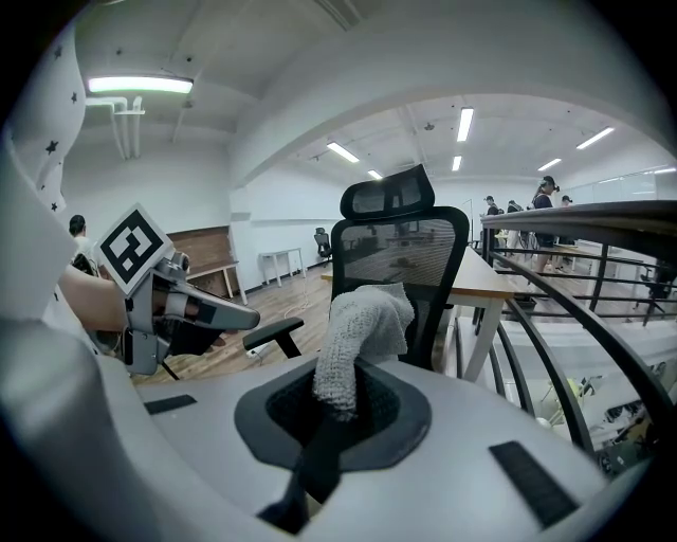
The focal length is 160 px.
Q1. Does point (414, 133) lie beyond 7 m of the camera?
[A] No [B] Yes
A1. A

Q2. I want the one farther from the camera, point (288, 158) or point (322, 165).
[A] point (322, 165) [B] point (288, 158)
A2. A

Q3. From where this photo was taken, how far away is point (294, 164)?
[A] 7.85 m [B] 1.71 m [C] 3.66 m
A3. C

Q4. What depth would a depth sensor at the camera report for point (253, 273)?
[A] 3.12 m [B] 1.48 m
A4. A

